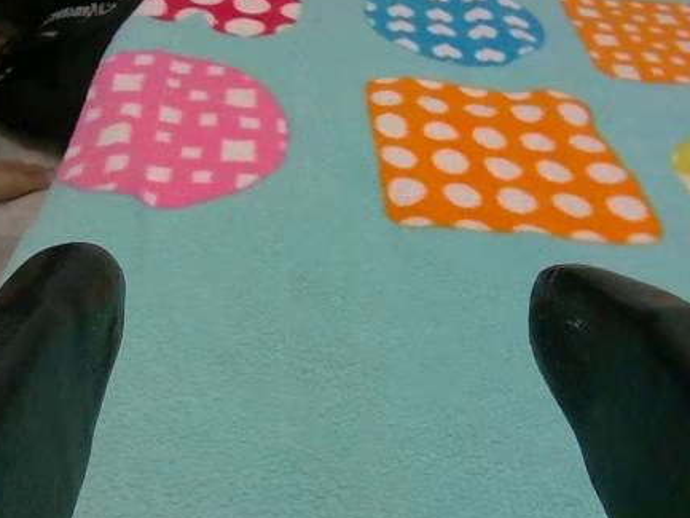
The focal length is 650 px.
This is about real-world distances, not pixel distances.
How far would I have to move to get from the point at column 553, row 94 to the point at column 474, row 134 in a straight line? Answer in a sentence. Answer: The point at column 474, row 134 lies at a distance from the point at column 553, row 94 of about 8.1 cm.
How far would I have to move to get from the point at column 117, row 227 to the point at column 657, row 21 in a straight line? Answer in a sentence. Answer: The point at column 657, row 21 lies at a distance from the point at column 117, row 227 of about 46.2 cm.
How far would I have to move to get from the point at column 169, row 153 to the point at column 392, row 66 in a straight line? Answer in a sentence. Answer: The point at column 392, row 66 lies at a distance from the point at column 169, row 153 of about 16.8 cm.
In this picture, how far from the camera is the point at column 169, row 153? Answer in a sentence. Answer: The z-distance from the camera to the point at column 169, row 153 is 32.2 cm.
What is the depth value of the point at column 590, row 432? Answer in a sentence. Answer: The depth of the point at column 590, row 432 is 9.0 cm.
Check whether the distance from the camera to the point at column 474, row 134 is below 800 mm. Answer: yes
